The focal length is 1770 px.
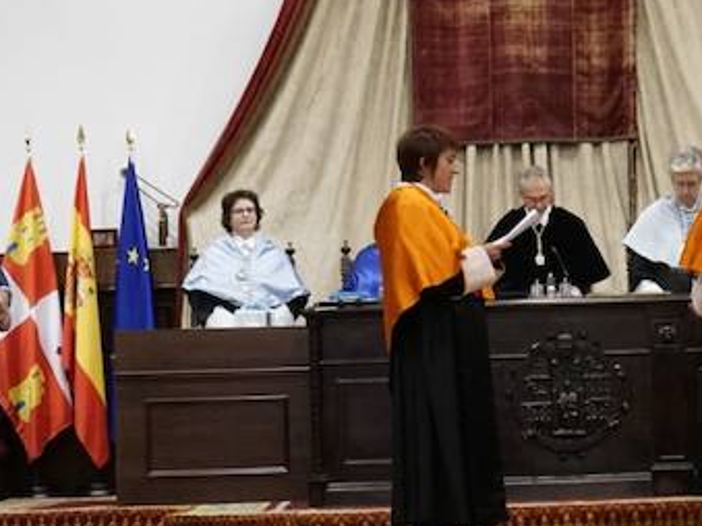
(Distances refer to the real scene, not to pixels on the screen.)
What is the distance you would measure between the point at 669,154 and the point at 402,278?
5.31 meters

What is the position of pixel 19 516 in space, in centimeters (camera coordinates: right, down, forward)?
(-155, 119, 848)

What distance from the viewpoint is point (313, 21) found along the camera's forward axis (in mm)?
11307

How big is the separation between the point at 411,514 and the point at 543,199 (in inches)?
160

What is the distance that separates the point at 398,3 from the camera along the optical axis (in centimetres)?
1135

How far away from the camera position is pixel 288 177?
36.8 feet

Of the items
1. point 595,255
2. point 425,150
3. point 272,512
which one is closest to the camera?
point 425,150

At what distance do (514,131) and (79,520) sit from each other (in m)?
4.04

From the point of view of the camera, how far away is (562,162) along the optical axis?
11078mm

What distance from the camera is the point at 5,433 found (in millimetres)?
10520

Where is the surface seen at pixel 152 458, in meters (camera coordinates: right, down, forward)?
(-0.99, 0.98, 9.01)

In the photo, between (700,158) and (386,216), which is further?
(700,158)

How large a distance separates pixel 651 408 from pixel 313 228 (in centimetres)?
351

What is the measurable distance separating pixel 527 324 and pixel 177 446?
6.35 feet

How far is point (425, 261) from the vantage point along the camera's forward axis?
5999 millimetres

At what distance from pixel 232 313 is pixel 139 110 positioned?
202cm

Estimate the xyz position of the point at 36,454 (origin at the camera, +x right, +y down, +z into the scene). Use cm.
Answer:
(-177, 108, 1017)

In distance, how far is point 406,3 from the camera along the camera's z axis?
11339 millimetres

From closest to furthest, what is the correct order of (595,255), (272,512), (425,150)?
(425,150), (272,512), (595,255)

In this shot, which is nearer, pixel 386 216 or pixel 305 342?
pixel 386 216

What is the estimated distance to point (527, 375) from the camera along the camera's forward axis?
8.29 meters

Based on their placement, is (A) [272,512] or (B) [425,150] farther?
(A) [272,512]

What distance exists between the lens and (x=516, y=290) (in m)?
9.47
